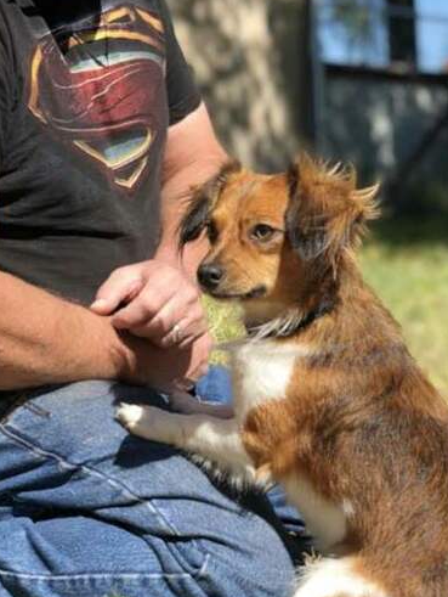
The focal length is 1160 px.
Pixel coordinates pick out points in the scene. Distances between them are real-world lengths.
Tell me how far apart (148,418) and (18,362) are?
0.39 m

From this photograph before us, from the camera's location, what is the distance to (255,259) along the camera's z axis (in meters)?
3.04

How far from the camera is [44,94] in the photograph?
3.00m

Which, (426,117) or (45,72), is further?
(426,117)

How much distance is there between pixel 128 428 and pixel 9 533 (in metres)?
0.41

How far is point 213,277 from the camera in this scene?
9.90 feet

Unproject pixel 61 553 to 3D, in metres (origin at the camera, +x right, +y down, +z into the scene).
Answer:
(-0.41, 0.65, 3.01)

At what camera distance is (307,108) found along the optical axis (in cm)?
1465

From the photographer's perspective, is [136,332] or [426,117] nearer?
[136,332]

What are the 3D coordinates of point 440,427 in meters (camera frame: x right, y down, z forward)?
(0.54, 0.32, 2.91)

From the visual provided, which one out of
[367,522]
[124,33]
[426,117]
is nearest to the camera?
[367,522]

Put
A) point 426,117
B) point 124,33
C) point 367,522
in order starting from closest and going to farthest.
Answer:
point 367,522 < point 124,33 < point 426,117

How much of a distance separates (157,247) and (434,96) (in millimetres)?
13747

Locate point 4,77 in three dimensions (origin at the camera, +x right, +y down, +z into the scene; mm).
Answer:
(-543, -545, 2865)

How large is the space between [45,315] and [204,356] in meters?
0.62

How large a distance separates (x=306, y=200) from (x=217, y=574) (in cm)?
97

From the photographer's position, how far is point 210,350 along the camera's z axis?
3.35 metres

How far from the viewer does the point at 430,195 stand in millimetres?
16128

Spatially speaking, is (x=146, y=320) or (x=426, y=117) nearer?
(x=146, y=320)

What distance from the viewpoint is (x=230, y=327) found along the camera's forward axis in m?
3.56

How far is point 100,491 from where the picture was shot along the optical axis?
299 centimetres

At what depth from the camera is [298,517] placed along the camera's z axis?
347 cm

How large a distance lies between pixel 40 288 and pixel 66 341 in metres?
0.17
